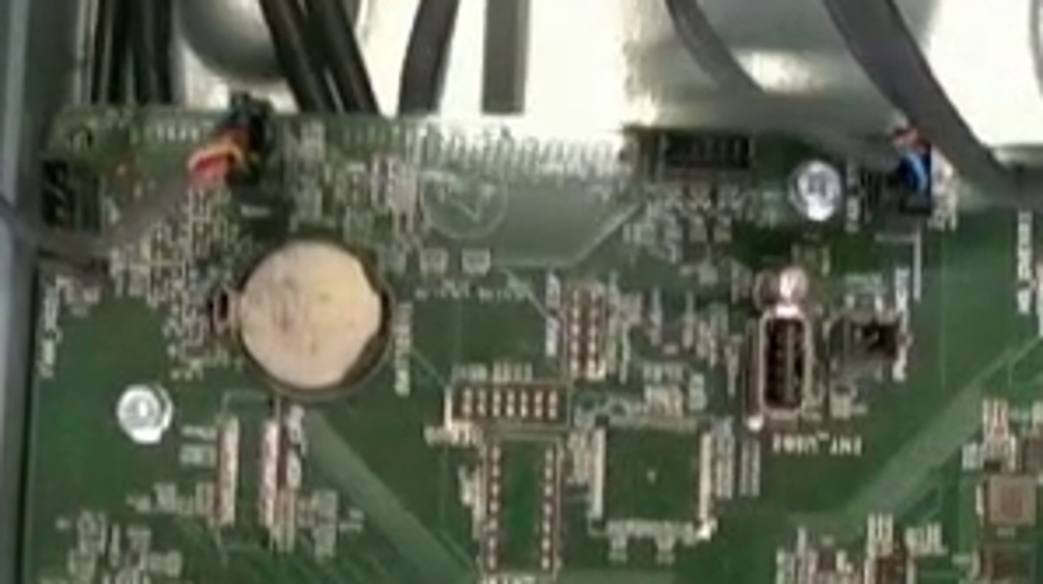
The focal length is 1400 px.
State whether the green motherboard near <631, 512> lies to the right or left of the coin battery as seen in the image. Right.
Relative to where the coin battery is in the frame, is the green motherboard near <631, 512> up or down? Down.
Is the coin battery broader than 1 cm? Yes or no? Yes.
